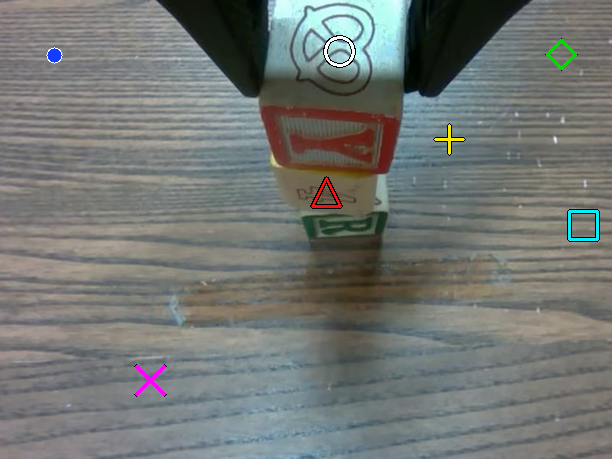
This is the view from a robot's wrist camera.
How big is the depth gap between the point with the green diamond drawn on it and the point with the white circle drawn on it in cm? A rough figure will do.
Just about 10 centimetres.
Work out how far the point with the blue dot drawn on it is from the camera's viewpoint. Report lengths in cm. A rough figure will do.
Estimated at 21 centimetres.
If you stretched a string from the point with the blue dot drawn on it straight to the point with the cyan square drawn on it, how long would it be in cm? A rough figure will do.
approx 25 centimetres
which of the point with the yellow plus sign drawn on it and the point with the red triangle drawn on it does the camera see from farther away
I'd go with the point with the yellow plus sign drawn on it.
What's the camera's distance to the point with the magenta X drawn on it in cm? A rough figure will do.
17 centimetres, roughly.
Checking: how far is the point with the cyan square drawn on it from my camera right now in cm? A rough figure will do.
Approximately 17 centimetres.
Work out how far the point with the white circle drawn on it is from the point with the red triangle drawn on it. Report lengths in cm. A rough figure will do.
My estimate is 5 centimetres.
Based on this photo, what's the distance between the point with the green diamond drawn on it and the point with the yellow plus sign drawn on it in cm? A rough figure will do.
Looks like 7 centimetres.
